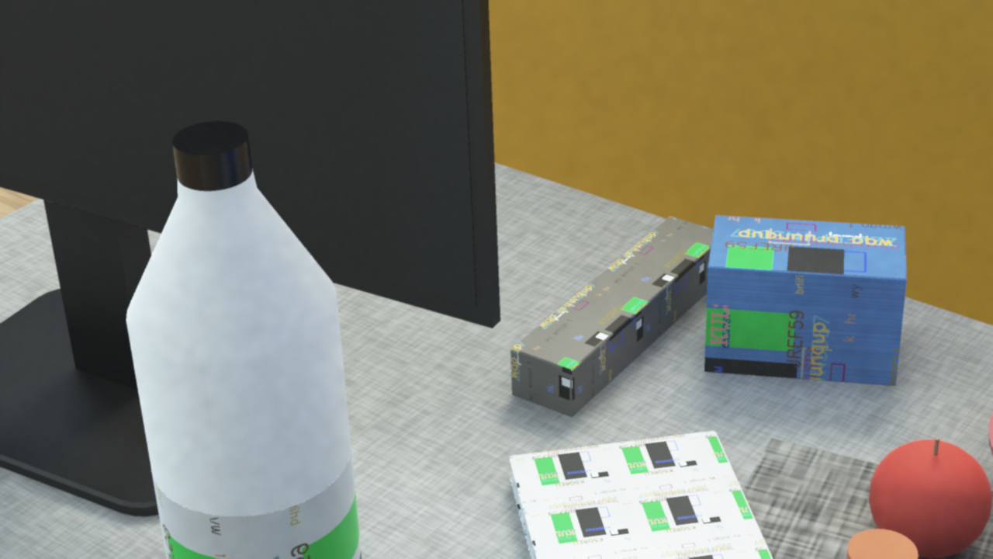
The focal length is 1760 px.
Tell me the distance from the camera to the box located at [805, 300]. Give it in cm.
105.4 cm
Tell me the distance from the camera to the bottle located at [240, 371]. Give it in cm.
70.6 cm
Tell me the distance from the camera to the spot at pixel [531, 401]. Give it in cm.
107.2 cm
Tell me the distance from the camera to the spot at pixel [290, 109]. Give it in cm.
89.0 cm
